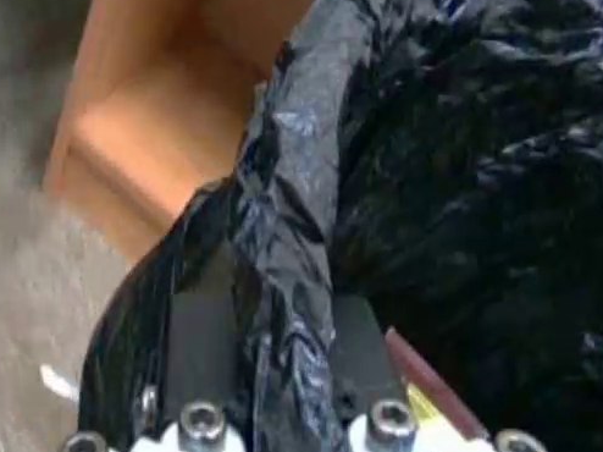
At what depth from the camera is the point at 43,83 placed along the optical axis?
0.626m

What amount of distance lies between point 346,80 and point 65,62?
0.613 metres

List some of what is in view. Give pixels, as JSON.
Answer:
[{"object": "crinkly black bag", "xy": [547, 152]}]

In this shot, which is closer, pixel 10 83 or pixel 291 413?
pixel 291 413

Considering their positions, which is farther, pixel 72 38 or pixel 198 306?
pixel 72 38

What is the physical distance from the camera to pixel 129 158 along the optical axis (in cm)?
52.1

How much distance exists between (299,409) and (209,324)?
0.026 metres

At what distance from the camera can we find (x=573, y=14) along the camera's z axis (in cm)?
18.1

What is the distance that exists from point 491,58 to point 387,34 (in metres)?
0.037

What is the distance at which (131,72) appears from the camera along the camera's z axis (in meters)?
0.585

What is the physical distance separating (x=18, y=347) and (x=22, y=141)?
0.196 metres

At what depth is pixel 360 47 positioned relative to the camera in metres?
0.146

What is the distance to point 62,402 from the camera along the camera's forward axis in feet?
1.393

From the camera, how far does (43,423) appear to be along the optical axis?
15.97 inches

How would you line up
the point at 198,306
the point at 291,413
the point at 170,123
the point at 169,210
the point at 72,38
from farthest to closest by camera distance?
1. the point at 72,38
2. the point at 170,123
3. the point at 169,210
4. the point at 198,306
5. the point at 291,413

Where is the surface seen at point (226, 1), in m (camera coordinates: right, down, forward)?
(-0.095, -0.208, 0.752)

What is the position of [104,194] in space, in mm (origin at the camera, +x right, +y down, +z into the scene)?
(-180, -22, 527)

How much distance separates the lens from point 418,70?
0.175 meters
